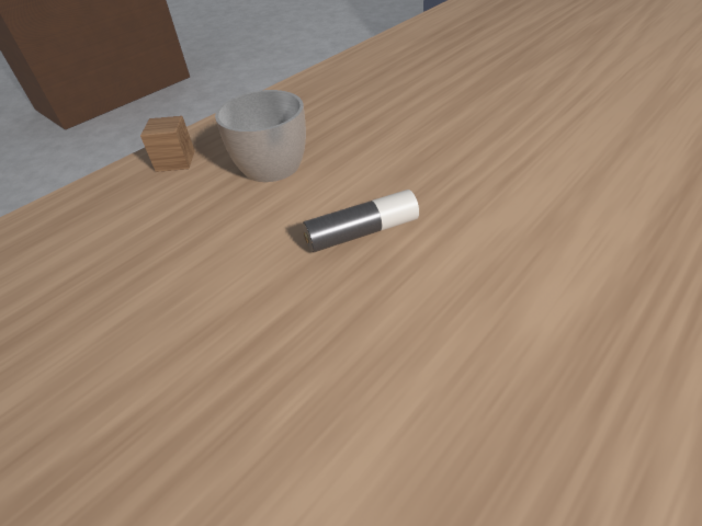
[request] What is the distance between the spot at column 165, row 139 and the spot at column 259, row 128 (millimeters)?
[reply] 64 mm
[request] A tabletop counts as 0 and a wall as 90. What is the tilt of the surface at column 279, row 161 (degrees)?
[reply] 78 degrees
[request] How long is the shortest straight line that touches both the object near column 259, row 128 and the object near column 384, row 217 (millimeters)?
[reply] 59 mm
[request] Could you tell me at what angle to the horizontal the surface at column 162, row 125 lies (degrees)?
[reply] 0 degrees
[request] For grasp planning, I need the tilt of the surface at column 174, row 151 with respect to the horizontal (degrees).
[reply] 90 degrees
